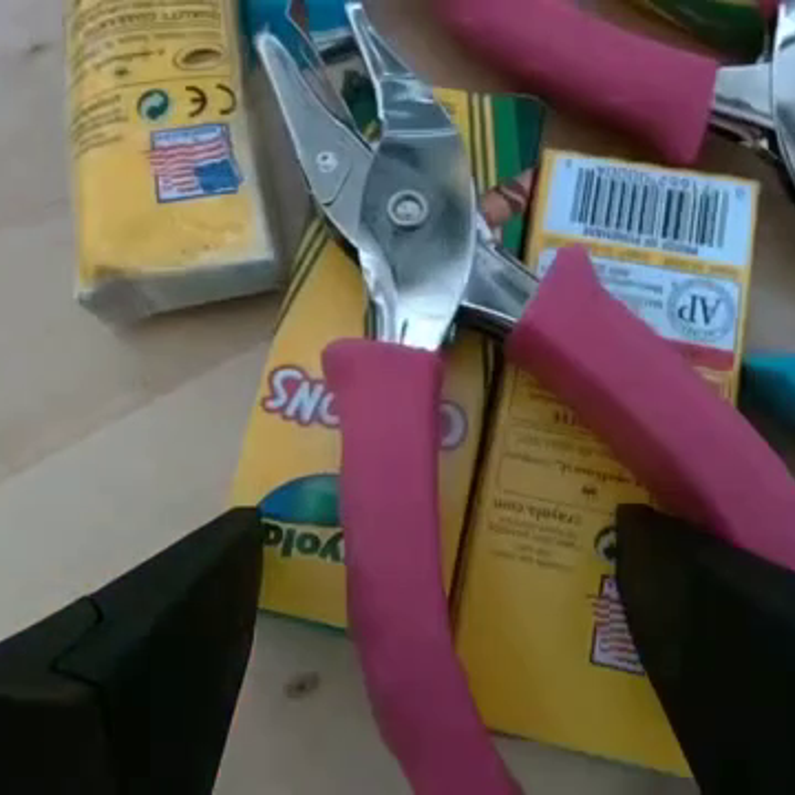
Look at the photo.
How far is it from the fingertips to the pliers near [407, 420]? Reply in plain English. Measured at the fingertips, my distance to the pliers near [407, 420] is 0.022 m.
